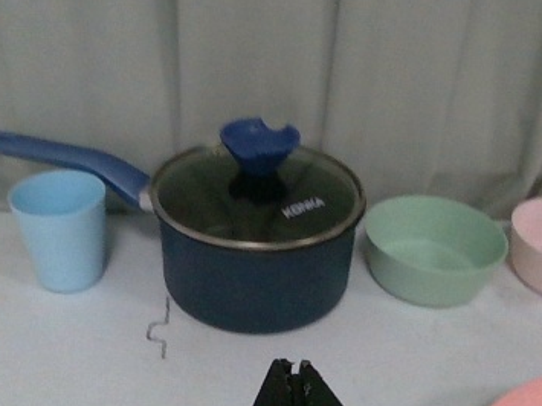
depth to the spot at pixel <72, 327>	18.5 in
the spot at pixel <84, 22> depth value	18.9 in
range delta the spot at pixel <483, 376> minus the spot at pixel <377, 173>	-5.1 in
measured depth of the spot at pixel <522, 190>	23.7 in
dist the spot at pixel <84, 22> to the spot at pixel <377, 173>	11.4 in
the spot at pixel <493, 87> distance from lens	21.6 in
